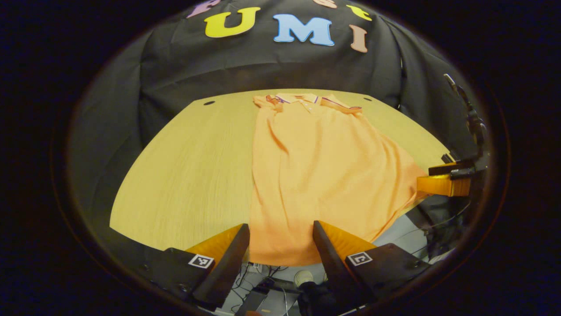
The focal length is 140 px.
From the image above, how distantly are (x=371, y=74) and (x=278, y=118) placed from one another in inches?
34.02

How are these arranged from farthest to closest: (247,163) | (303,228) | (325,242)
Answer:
(247,163)
(303,228)
(325,242)

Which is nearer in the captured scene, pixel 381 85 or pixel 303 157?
pixel 303 157

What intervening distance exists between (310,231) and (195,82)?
97.8cm

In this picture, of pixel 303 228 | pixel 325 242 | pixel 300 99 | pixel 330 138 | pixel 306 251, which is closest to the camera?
pixel 325 242

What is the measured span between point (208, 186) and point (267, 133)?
0.191 m

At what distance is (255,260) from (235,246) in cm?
6.0

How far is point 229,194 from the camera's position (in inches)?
7.53

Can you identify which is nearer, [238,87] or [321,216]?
[321,216]

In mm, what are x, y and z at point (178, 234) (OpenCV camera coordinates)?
(-141, 117, 128)

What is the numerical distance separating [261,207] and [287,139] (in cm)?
18.4

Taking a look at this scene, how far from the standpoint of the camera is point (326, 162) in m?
0.249

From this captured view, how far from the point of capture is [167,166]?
0.762ft

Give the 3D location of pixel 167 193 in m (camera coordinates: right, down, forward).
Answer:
(-0.197, 0.067, 0.179)

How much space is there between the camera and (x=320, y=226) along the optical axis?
5.17 inches

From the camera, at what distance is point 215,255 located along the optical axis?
0.072 meters

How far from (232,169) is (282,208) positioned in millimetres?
118

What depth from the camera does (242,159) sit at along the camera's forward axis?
255 millimetres

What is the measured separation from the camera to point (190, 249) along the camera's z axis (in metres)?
0.072

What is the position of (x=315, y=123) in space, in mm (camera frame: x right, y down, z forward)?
(96, -108, 370)

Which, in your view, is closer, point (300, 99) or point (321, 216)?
point (321, 216)

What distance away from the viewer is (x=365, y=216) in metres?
0.157

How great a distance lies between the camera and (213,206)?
17.2cm
